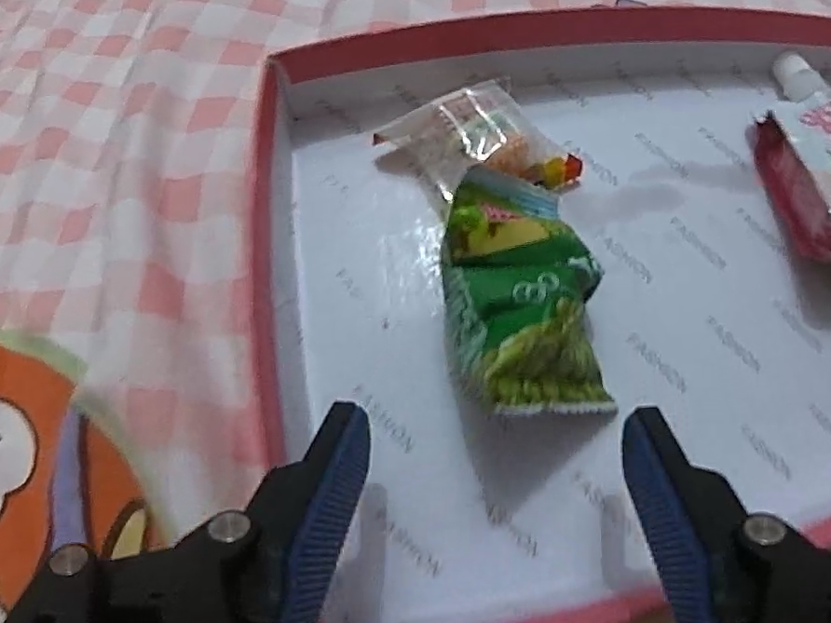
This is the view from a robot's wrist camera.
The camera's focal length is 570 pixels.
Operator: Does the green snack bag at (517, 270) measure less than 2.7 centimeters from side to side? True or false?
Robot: false
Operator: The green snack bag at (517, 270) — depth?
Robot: 13.0 centimeters
